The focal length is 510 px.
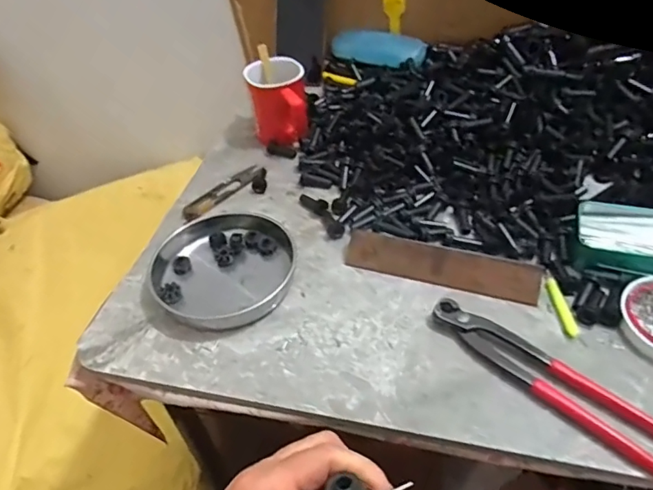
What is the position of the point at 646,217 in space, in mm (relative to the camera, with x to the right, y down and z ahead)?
(315, -27, 500)

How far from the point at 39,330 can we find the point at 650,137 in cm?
101.9

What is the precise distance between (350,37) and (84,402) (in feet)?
2.472

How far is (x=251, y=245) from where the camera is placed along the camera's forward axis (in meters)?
0.549

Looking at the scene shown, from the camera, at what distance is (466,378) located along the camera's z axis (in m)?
0.420

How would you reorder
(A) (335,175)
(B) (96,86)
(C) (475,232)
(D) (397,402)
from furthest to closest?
1. (B) (96,86)
2. (A) (335,175)
3. (C) (475,232)
4. (D) (397,402)

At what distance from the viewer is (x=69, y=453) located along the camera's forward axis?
0.846 metres

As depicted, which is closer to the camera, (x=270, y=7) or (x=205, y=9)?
(x=270, y=7)

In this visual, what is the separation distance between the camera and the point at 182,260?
0.530m

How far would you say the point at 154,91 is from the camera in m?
1.538

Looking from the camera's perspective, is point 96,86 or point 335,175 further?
point 96,86

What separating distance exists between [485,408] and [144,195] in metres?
0.826

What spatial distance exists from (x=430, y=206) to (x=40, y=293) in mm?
770

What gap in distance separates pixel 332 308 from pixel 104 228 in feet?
2.247

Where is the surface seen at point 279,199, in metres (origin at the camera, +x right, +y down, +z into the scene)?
(-0.057, -0.055, 0.607)

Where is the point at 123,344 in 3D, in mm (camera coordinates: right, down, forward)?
(-188, 92, 471)

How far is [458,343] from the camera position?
443 mm

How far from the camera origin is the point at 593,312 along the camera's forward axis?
0.448 m

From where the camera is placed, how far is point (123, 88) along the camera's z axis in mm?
1498

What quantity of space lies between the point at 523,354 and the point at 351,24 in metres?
0.604

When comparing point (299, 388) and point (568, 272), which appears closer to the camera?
point (299, 388)

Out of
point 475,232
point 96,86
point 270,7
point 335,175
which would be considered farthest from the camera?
point 96,86

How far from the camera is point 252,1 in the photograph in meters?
0.826
